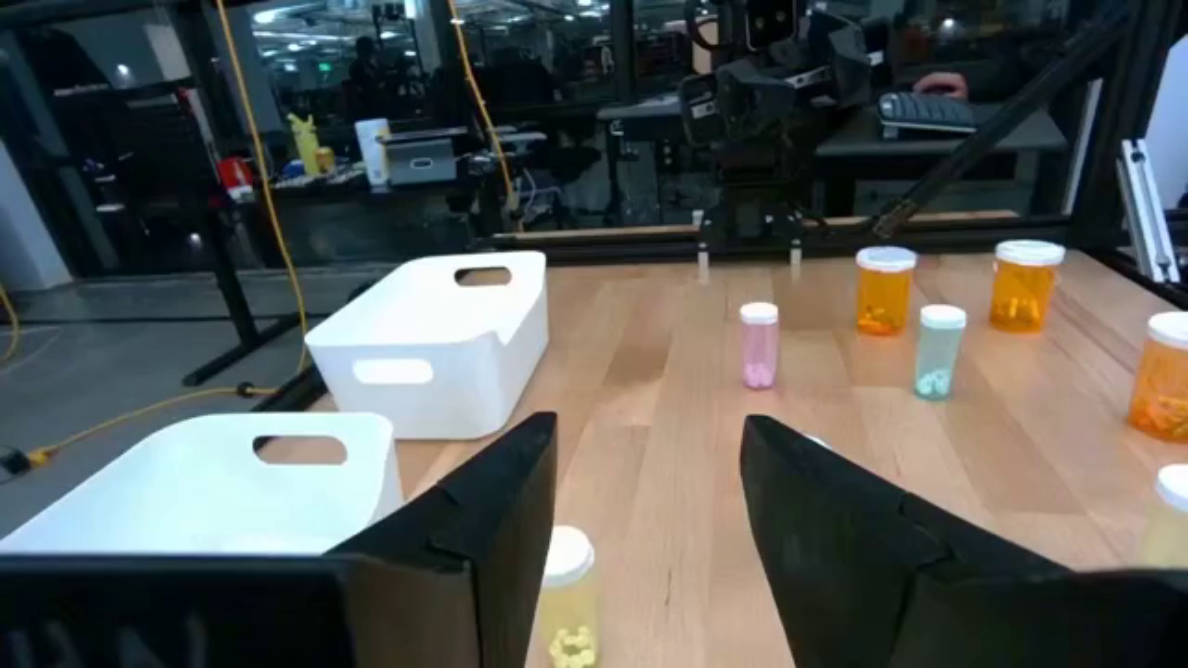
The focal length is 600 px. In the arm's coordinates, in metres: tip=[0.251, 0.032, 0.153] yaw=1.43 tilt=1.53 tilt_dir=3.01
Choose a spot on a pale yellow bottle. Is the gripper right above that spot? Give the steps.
Pale yellow bottle: pixel (563, 594)
Where the gripper would land: below the picture
Gap right in the picture ~ -0.035 m
Gap up in the picture ~ 0.091 m
Picture right, in the arm's axes = (cos(yaw), sin(yaw)) = (cos(1.43), sin(1.43)) = (0.140, 0.990)
Picture up, in the arm's axes = (-sin(yaw), cos(yaw)) = (-0.990, 0.140)
Move = gap right * picture right + gap up * picture up = -0.035 * (0.140, 0.990) + 0.091 * (-0.990, 0.140) = (-0.095, -0.022) m
Target = tip + move = (0.251, 0.032) + (-0.095, -0.022) = (0.156, 0.010) m
Distance to move = sqrt((-0.095)**2 + (-0.022)**2) = 0.098 m
Lined up (within 0.02 m)? 0.098 >= 0.02, so no
